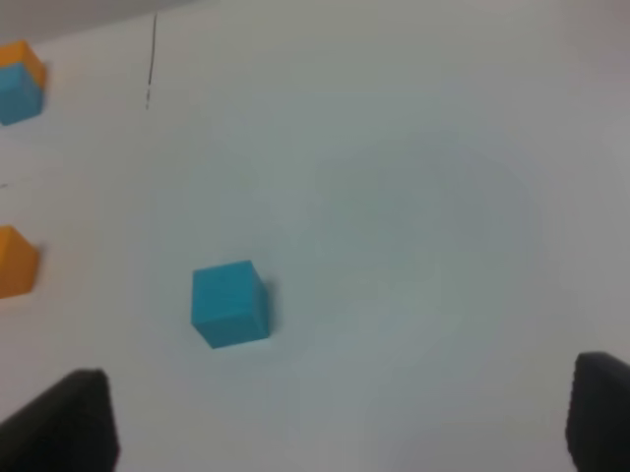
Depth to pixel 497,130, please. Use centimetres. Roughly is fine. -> About 50 centimetres
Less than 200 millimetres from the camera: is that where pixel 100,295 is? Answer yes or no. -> No
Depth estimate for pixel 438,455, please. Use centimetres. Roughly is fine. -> About 35 centimetres
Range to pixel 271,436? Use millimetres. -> About 374 millimetres
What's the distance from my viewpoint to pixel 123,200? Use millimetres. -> About 526 millimetres
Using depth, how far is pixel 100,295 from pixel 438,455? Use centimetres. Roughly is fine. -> About 28 centimetres
